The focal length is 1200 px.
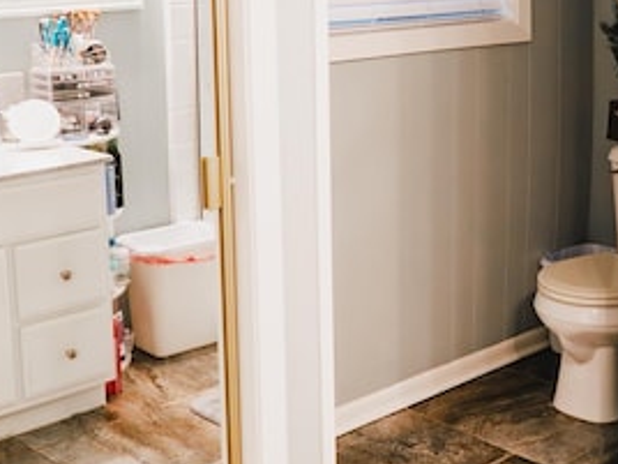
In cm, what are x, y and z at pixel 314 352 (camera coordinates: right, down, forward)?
(1, 24, 244)

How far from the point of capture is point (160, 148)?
2.25m

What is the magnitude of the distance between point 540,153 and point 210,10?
1933mm

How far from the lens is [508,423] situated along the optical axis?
3531 millimetres

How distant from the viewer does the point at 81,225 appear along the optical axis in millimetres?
2246

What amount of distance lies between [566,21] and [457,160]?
0.66 meters

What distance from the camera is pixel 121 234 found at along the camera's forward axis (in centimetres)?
229

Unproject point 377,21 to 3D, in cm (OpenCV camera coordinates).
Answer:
(19, -59, 337)

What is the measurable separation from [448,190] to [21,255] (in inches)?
67.6

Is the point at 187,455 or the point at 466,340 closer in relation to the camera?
the point at 187,455

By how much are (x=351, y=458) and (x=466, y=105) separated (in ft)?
3.58

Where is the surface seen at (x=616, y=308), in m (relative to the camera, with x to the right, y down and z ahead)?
(0.87, 0.22, 3.34)

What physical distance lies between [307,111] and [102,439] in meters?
0.71

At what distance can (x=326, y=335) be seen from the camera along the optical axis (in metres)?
2.46

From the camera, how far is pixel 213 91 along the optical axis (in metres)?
2.24

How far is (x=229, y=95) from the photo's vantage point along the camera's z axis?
223 centimetres

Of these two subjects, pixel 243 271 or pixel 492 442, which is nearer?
pixel 243 271

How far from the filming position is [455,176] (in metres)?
3.63

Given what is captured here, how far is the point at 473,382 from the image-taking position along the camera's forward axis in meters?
3.83

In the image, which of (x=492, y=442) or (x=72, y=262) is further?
(x=492, y=442)

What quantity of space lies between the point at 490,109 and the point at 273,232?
1561 mm
